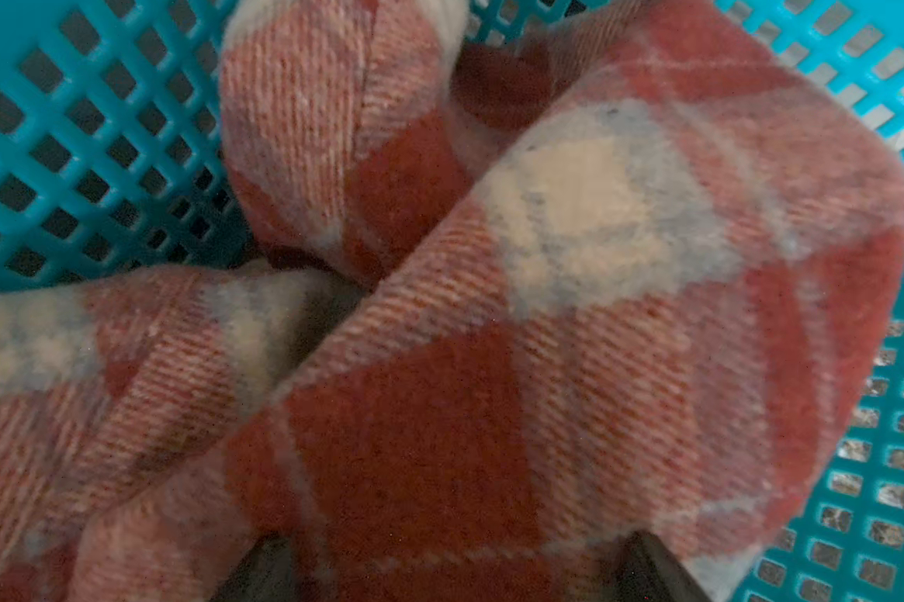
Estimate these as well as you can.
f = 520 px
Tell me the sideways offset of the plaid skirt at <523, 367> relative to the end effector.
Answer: Measured sideways from the fingers, the position of the plaid skirt at <523, 367> is 12 millimeters to the right.
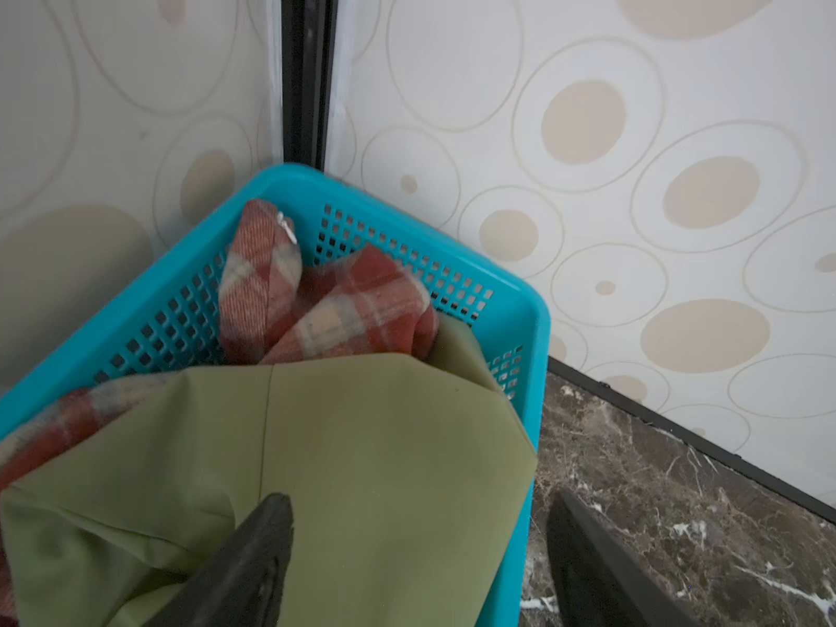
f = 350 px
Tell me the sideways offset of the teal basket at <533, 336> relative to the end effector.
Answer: Measured sideways from the fingers, the position of the teal basket at <533, 336> is 95 millimeters to the right.
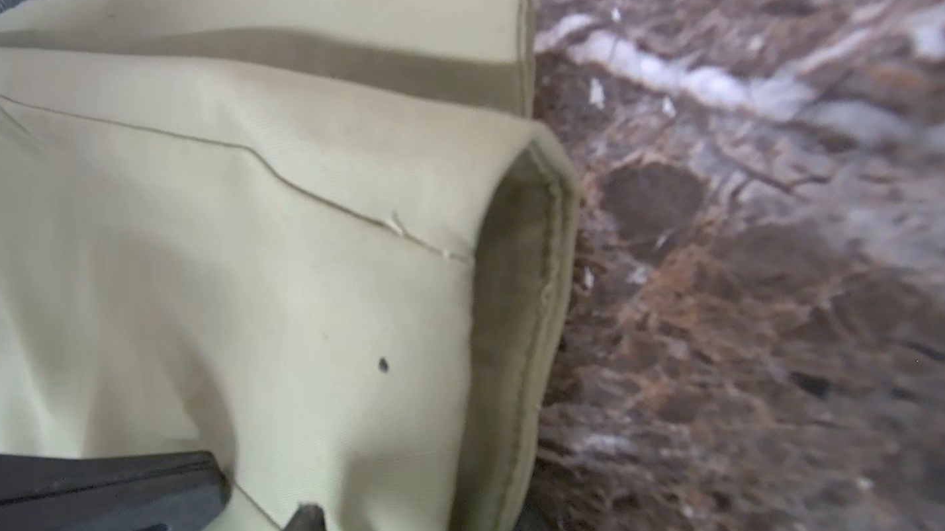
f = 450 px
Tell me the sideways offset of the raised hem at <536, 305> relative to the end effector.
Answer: Measured sideways from the fingers, the position of the raised hem at <536, 305> is 25 millimeters to the right.
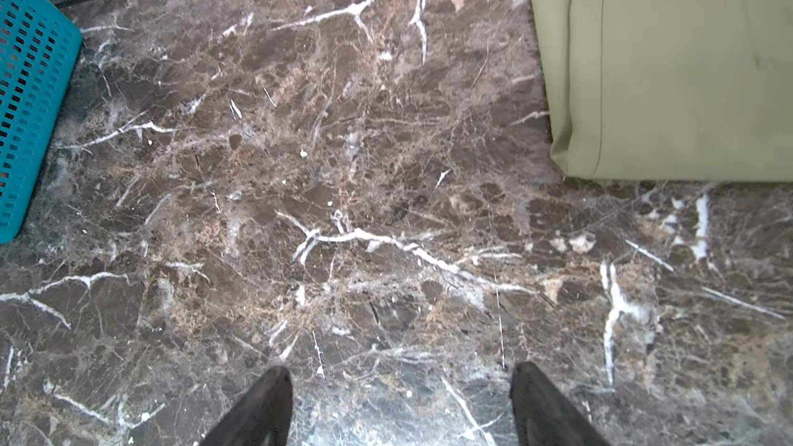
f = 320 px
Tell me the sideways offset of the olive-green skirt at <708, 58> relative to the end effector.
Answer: Measured sideways from the fingers, the position of the olive-green skirt at <708, 58> is 197 millimeters to the right.
